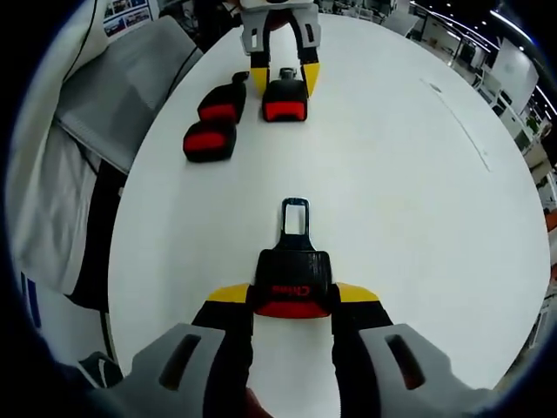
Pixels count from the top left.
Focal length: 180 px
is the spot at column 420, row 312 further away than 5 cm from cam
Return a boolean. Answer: true
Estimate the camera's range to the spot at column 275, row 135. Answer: I'd say 19.6 cm.
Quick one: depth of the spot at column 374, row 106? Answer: I'd say 22.8 cm.
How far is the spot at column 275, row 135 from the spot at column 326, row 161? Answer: Close to 6.5 cm.
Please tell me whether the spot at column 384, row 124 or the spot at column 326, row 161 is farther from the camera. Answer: I think the spot at column 384, row 124.
